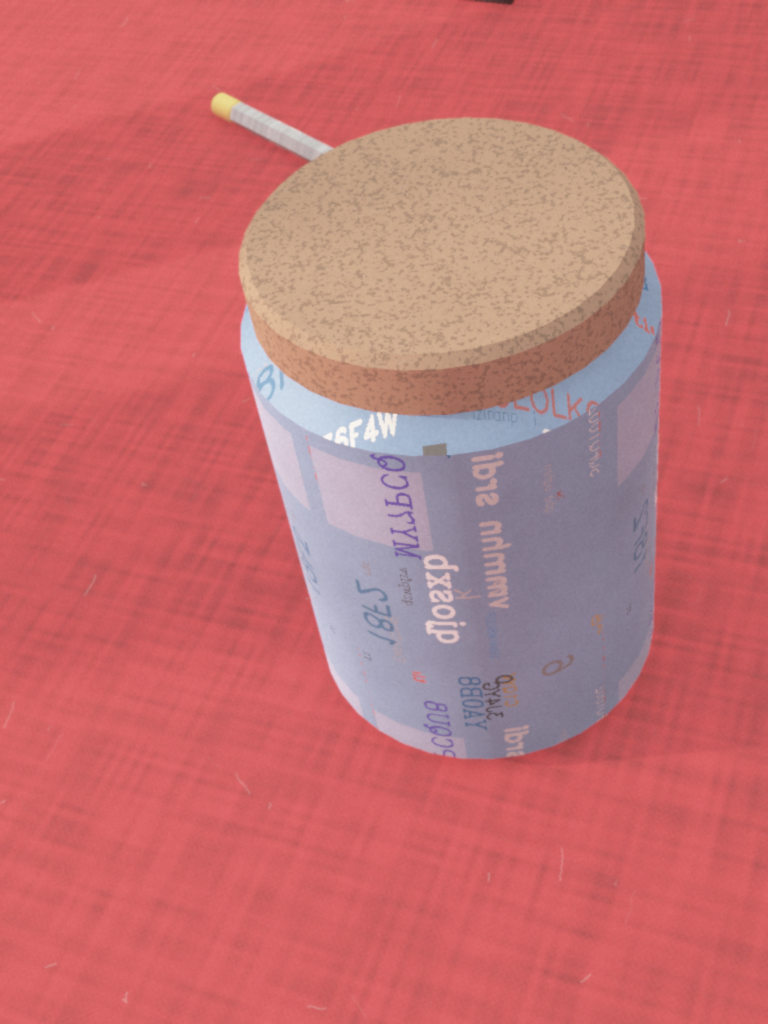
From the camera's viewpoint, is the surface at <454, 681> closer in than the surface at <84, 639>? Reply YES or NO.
YES.
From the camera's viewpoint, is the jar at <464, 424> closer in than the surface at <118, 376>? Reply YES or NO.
YES.
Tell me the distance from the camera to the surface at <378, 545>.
Roughly 27.0 cm.
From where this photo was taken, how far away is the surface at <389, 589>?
Roughly 28.0 cm.
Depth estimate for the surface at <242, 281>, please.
Roughly 25.8 cm.
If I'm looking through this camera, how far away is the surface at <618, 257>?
Roughly 24.5 cm.
